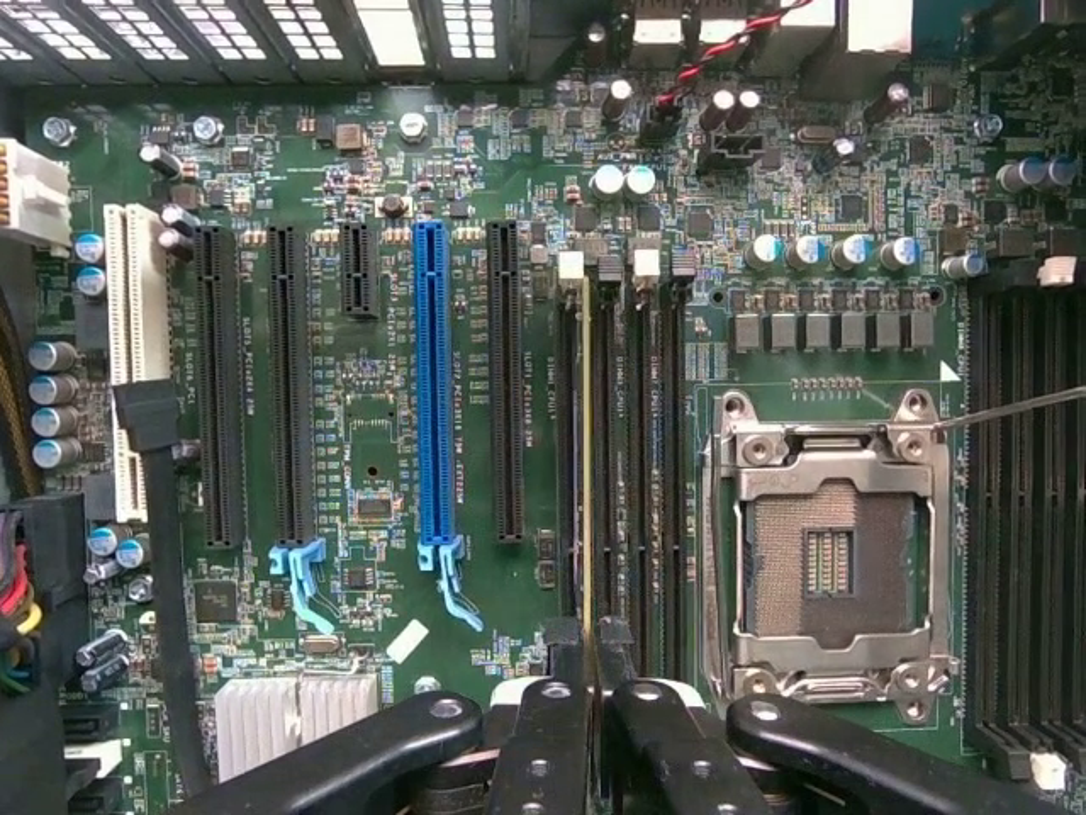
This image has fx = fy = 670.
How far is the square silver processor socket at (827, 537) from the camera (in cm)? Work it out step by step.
Real span ≈ 8.4 cm
Opposite edges: (827, 424), (829, 702)
Span in pixels = √((829 − 827)² + (702 − 424)²) = 278 px
Distance = focal length × real span / span in pixels = 670 × 8.4 / 278 = 20.2 cm
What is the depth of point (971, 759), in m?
0.21
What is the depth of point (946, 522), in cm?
20.2
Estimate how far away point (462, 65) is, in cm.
18.6
